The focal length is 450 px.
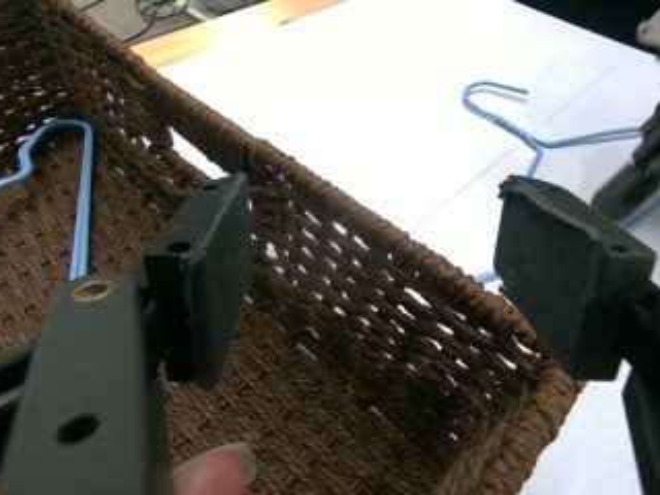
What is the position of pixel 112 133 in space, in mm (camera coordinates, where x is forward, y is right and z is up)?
(313, -150, 79)

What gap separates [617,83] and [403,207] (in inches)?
12.51

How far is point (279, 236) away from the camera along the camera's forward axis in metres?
0.21

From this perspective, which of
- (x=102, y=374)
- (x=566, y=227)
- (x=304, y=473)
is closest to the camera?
(x=102, y=374)

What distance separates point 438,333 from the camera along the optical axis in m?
0.17

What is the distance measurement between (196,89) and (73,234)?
0.18 meters

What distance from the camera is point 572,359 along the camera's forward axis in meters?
0.08

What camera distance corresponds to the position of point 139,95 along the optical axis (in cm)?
24.7

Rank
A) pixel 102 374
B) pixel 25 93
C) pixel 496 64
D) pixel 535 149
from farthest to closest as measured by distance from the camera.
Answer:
pixel 496 64 → pixel 535 149 → pixel 25 93 → pixel 102 374

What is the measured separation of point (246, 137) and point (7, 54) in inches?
8.71

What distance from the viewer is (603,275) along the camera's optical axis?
2.93 inches

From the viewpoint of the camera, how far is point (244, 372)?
9.56 inches

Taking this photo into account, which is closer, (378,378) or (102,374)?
(102,374)

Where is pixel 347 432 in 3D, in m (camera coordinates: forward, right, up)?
(0.224, 0.009, -0.093)

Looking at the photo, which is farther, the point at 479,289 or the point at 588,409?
the point at 588,409

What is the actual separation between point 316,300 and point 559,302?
14.1 centimetres

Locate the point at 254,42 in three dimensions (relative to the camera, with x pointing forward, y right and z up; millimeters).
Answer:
(471, -79, 216)

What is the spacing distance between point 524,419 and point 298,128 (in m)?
0.30

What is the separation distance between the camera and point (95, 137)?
13.61 inches

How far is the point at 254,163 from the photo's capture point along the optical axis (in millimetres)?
200

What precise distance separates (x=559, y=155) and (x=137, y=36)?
73.53 inches

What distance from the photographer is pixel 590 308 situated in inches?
3.05

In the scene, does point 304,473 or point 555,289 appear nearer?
point 555,289
